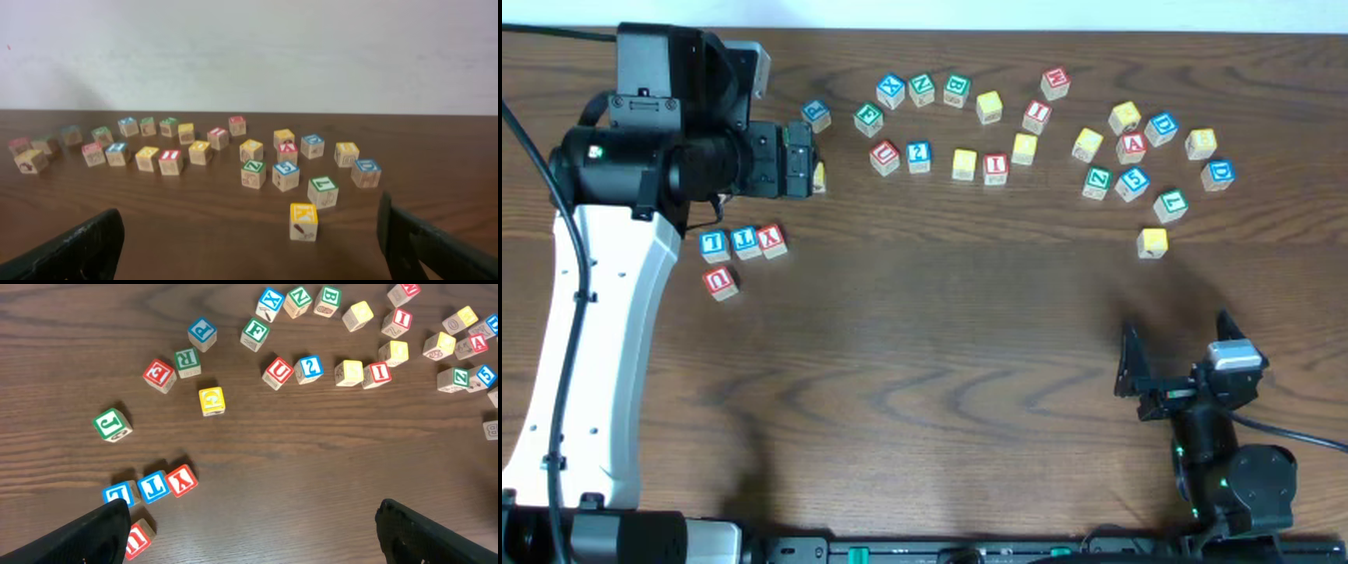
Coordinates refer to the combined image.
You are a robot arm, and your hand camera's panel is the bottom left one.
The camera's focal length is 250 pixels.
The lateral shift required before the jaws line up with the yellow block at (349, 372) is 14.4cm to the right.
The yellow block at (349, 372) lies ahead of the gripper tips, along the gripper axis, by 29.3cm.
